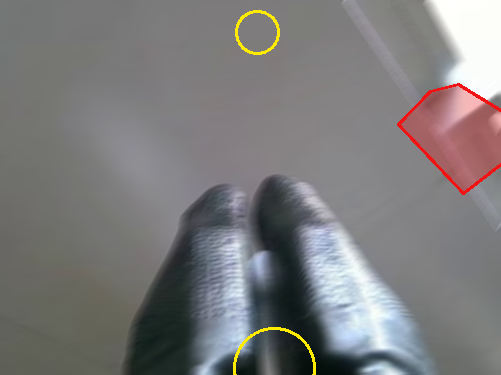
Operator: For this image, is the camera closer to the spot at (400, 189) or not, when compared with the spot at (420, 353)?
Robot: No
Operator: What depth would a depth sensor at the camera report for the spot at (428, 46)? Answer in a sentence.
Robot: Its depth is about 347 mm.
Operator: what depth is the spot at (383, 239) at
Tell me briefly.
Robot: Around 320 mm.
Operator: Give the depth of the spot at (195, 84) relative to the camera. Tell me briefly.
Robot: About 227 mm from the camera.
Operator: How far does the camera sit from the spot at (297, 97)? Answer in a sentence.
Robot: It's about 244 mm away.
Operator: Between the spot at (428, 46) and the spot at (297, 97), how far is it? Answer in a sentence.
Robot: The distance is about 156 mm.
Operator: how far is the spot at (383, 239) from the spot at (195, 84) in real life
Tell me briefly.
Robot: 169 mm or so.
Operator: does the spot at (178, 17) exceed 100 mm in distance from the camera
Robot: Yes
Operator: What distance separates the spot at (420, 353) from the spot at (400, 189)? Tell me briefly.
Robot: Somewhere around 246 mm.
